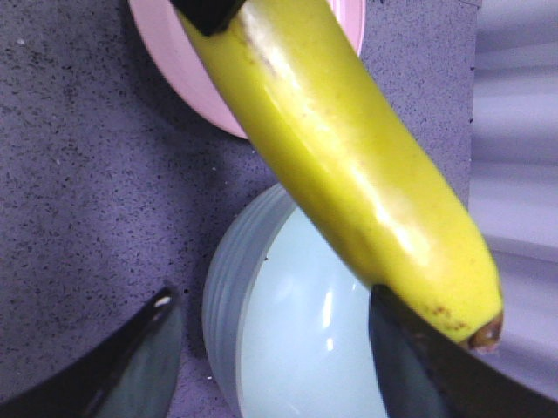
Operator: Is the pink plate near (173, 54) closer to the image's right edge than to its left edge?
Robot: no
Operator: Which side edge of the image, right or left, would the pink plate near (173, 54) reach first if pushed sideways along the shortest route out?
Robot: left
